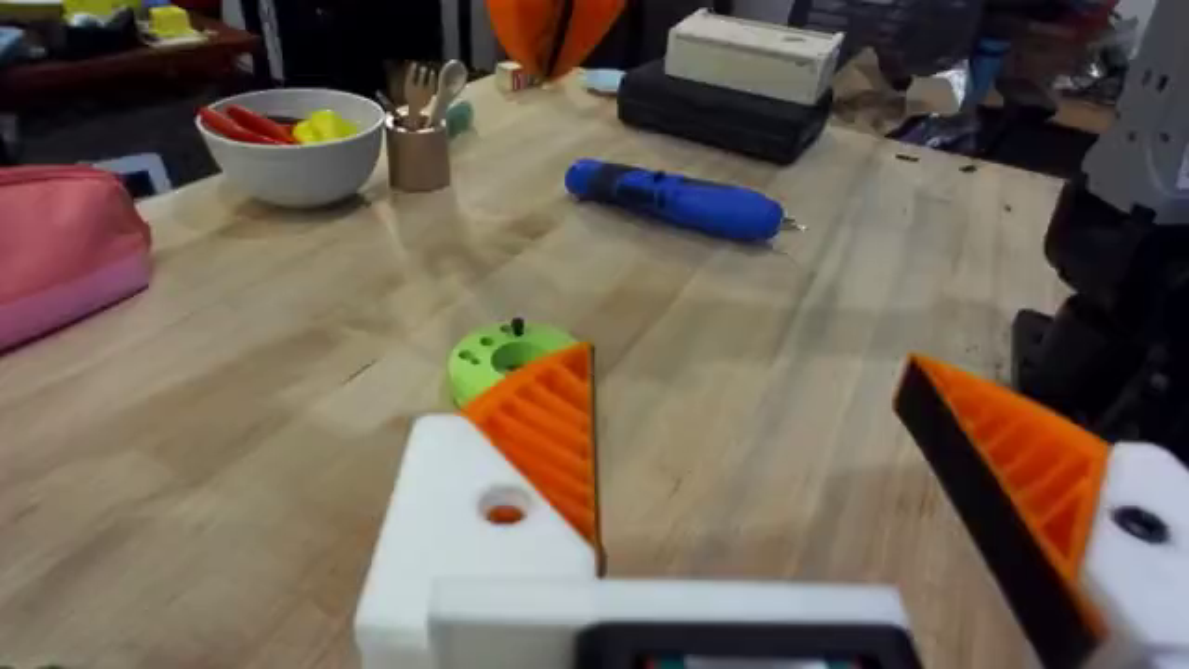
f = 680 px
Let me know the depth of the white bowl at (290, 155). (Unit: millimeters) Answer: 538 mm
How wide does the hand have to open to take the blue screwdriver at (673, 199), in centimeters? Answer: 4.7 cm
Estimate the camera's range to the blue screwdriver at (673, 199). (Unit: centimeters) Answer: 61.0 cm
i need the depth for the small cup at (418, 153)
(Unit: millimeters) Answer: 628 mm
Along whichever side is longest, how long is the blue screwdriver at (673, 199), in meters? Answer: 0.205 m
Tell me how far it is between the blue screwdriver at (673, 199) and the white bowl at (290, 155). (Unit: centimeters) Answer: 32.2 cm
